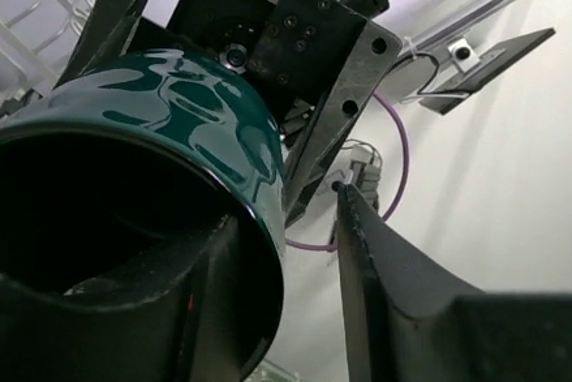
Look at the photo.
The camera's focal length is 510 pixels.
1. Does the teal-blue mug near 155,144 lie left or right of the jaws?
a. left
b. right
a. left
